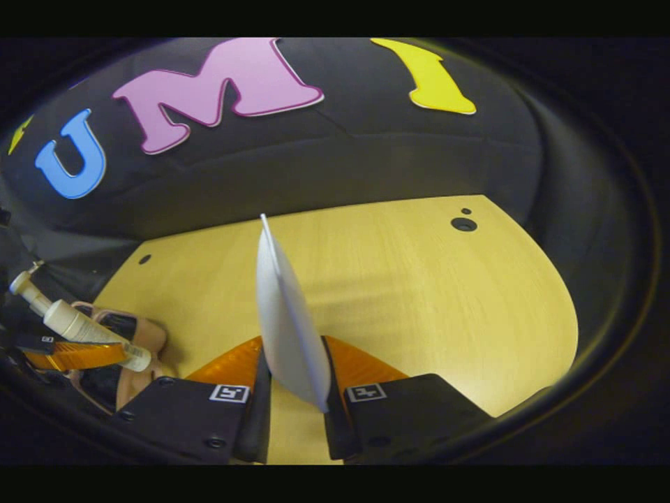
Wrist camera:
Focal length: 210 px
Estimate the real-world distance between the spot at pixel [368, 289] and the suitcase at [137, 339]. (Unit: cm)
36.1 cm
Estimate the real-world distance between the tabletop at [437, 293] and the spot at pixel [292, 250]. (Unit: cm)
26.4 cm
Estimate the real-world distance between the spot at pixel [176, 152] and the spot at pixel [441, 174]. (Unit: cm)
56.0 cm
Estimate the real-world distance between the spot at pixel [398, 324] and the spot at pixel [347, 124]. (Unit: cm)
36.9 cm
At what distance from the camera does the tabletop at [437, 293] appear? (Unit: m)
0.273 m
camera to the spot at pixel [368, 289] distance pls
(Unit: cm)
29.5 cm
